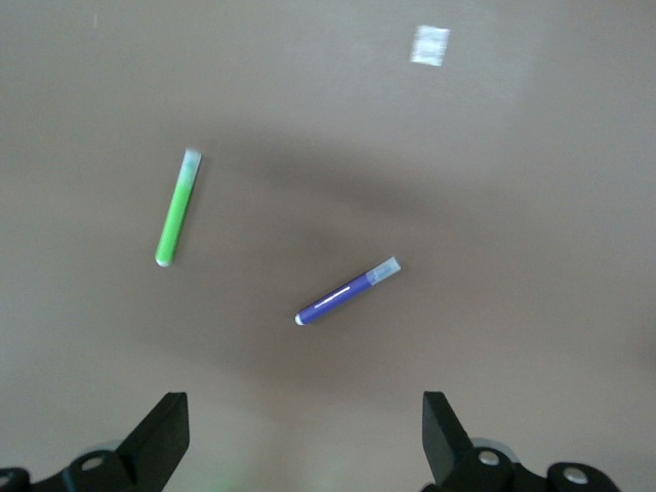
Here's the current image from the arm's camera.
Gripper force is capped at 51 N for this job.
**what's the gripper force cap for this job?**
The gripper force is capped at 51 N.

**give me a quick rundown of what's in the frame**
A green marker and a purple marker lie on a plain grey-beige surface with a small shiny pale patch near the top, and two black gripper fingers show at the bottom.

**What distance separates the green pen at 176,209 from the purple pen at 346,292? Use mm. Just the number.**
199

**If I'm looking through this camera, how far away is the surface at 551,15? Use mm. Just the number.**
335

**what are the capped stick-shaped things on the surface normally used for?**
writing or drawing

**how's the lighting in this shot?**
It's a bit dim and soft, with blurry shadows across the middle of the surface.

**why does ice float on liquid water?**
Water expands as it freezes, so ice is less dense than the liquid.

